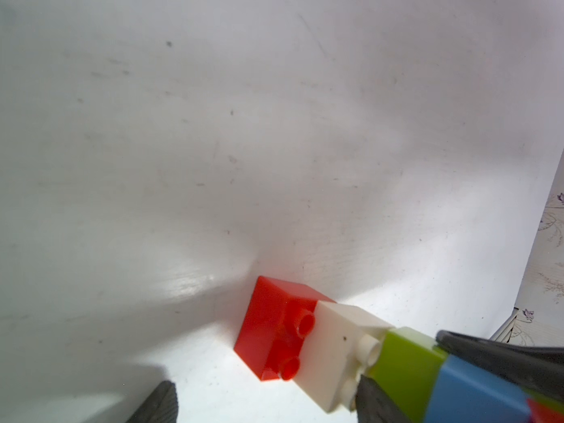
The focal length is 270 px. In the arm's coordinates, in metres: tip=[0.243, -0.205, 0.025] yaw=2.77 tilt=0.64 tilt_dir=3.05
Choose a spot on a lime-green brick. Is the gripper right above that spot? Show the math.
Lime-green brick: pixel (405, 371)
Going straight down, the gripper lands at: (258, 381)
Gap right in the picture ≈ 0.036 m
Gap up in the picture ≈ 0.011 m
Picture right, in the arm's axes = (cos(yaw), sin(yaw)) = (cos(2.77), sin(2.77)) = (-0.932, 0.363)
Picture up, in the arm's axes = (-sin(yaw), cos(yaw)) = (-0.363, -0.932)
Move = gap right · picture right + gap up · picture up = 0.036 · (-0.932, 0.363) + 0.011 · (-0.363, -0.932) = (-0.038, 0.003) m
Target = tip + move = (0.243, -0.205) + (-0.038, 0.003) = (0.205, -0.202) m
Distance to move = √((-0.038)² + 0.003²) = 0.038 m
Lined up (within 0.02 m)? 0.038 ≥ 0.02, so no
